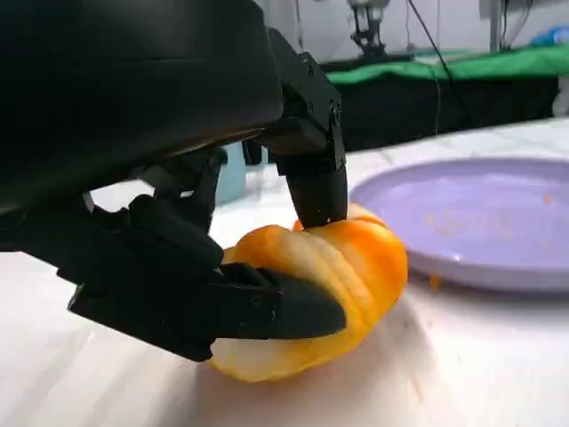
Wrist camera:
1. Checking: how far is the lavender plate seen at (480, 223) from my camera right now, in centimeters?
Maybe 25.3cm.
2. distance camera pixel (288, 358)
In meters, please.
0.126m from the camera.
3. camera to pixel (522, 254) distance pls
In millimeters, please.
Looks like 212mm.
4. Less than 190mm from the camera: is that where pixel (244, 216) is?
No.
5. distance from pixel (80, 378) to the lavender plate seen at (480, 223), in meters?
About 0.267m.
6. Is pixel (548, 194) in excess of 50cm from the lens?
No.
